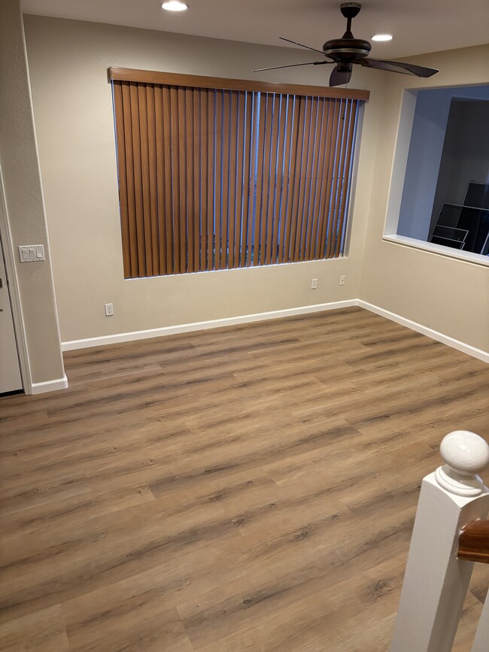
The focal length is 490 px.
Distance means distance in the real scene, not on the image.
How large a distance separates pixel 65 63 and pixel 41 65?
0.57 feet

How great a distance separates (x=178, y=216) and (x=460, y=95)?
13.3ft

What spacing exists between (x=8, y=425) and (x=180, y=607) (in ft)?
6.03

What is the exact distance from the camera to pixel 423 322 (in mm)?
5012

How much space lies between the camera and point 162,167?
425 centimetres

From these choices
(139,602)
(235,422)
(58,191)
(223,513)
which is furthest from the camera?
(58,191)

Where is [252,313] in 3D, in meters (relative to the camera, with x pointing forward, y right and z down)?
(5.17, 0.08, -0.13)

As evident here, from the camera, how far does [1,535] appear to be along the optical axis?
2.34 metres

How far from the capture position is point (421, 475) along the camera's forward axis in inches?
112

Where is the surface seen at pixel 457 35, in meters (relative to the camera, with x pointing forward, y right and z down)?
(3.70, 1.60, -2.18)

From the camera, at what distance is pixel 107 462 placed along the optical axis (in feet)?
9.50

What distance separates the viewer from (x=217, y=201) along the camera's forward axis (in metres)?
4.58

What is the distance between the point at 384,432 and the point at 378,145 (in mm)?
3288

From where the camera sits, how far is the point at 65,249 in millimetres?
4078

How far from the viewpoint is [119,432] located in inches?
126

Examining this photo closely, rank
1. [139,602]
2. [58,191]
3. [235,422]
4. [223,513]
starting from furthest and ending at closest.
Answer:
[58,191], [235,422], [223,513], [139,602]

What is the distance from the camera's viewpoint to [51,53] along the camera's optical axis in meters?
3.62

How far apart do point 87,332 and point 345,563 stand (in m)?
3.03

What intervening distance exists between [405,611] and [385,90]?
16.6 ft

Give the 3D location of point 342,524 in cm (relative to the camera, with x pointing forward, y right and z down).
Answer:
(248, 49, 100)

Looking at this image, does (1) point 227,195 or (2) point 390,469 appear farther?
(1) point 227,195

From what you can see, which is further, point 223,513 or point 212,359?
point 212,359
